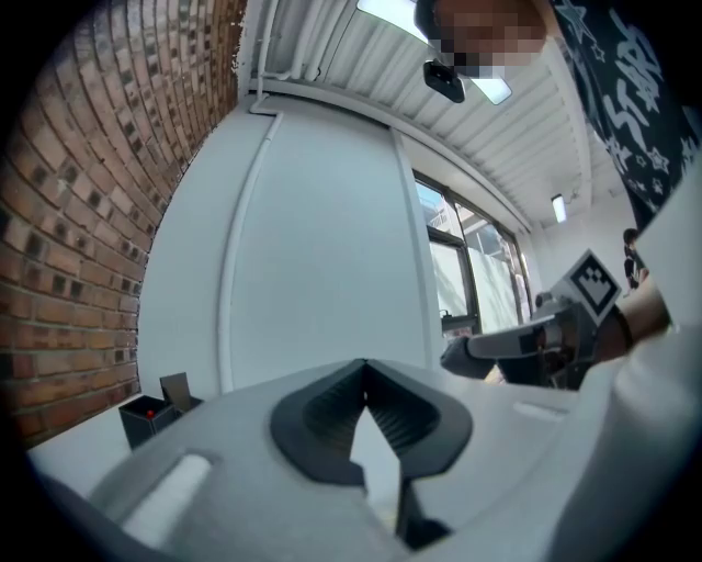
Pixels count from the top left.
Tell me the distance between the camera and the point at (207, 234).
Answer:
49.3 cm
Tell me the distance between the camera and the point at (251, 177).
Answer:
59.6 cm
Tell me the distance between the camera and the point at (479, 261).
Answer:
169.7 cm
Tell me the distance between the camera and the point at (388, 414).
Answer:
8.0 cm
Tell me the distance between the camera and the point at (350, 423).
Answer:
8.6 cm
Tell me the distance between the camera and the point at (394, 413).
Answer:
7.6 cm
